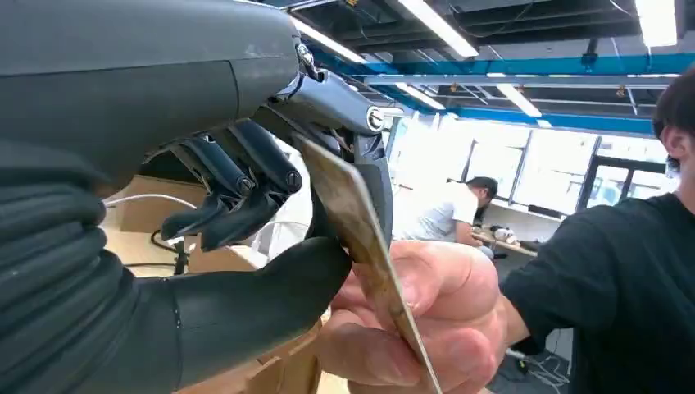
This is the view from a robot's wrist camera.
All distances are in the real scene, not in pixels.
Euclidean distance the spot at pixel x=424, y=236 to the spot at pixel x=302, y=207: 161 cm
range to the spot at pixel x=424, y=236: 198 cm
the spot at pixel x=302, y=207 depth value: 46 cm
